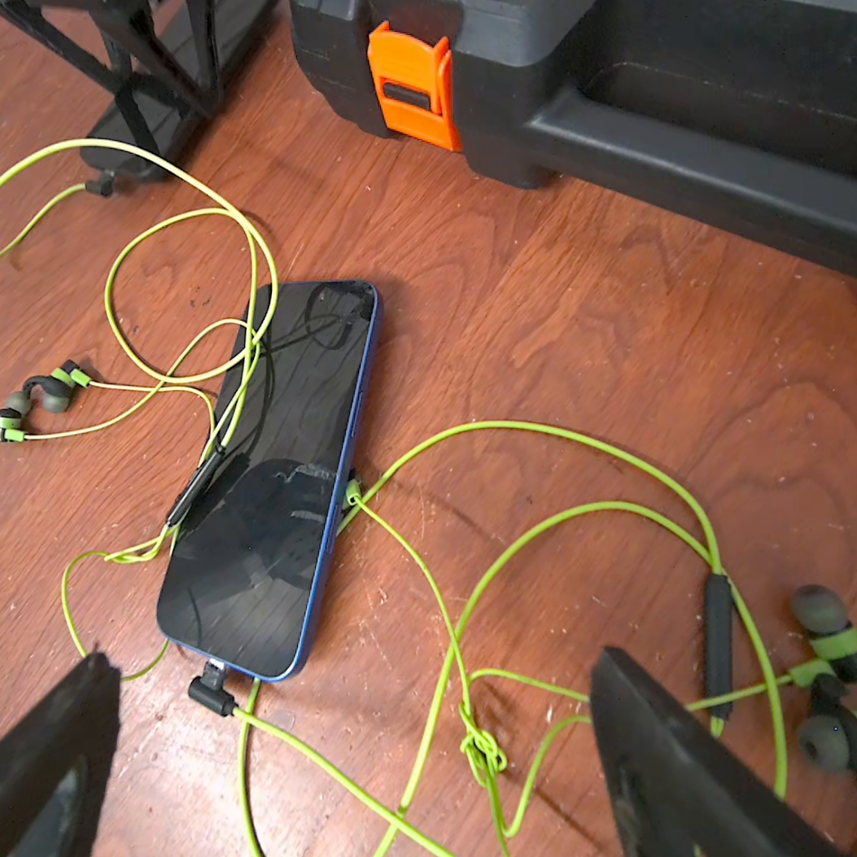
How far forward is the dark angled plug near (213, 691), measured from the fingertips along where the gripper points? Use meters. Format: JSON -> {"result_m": 0.064}
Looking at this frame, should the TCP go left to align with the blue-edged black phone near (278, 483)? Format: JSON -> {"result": true}
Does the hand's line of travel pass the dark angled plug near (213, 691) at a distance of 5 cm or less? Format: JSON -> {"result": false}
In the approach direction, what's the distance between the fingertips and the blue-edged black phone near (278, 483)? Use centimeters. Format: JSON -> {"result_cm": 10.7}
